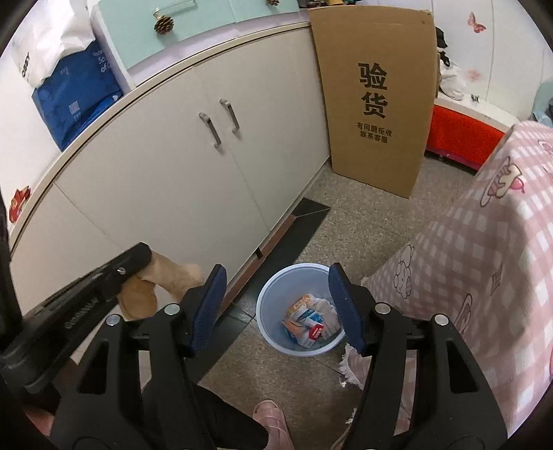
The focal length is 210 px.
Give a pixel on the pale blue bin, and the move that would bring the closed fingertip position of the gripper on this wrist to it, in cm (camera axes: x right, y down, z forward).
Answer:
(272, 294), offset (-1.5, 19.4, 44.2)

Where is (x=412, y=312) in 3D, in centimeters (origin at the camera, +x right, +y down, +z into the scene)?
(19.6, 14.4, 24.1)

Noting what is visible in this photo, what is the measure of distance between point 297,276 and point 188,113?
1.675 feet

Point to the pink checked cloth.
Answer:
(484, 260)

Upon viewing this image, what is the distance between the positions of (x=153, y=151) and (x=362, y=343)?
0.471 metres

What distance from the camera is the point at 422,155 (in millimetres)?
703

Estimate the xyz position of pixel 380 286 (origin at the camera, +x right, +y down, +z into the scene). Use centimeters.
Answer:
(20.1, 14.3, 36.7)

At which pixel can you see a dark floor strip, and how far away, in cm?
[294, 228], 95.5 cm

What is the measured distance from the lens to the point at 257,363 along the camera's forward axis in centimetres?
62.6

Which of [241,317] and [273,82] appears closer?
[273,82]

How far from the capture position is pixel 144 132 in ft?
1.149

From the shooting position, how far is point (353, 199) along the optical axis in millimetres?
968

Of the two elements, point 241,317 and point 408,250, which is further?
point 241,317

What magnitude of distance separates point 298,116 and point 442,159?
94.1 centimetres

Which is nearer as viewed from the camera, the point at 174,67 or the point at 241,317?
the point at 174,67

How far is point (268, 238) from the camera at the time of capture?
34.98 inches

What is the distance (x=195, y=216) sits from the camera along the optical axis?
1.783 feet

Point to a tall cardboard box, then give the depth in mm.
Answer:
(376, 103), 661 mm

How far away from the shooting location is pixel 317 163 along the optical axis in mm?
998

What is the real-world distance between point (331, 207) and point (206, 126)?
682 millimetres

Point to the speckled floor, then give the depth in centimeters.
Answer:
[363,228], 86.5 centimeters

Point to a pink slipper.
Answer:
(271, 415)

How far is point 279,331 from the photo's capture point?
0.611 metres
